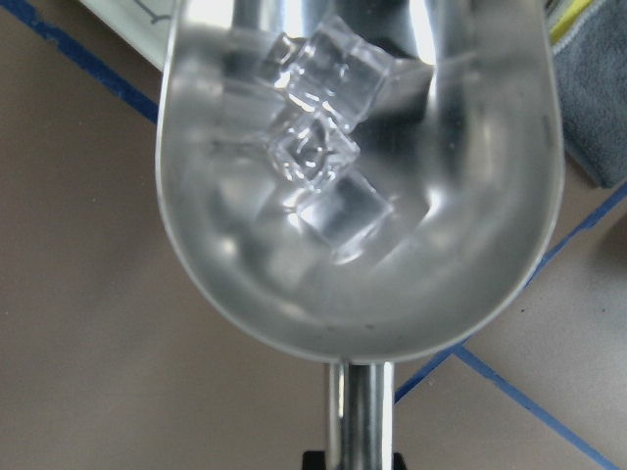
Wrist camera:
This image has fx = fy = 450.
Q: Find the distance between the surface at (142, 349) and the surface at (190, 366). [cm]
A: 3.6 cm
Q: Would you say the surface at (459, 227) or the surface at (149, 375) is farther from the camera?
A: the surface at (149, 375)
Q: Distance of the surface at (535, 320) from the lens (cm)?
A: 35.9 cm
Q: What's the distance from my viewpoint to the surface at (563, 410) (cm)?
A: 40.7 cm
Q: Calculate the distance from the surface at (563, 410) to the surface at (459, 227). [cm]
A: 36.0 cm
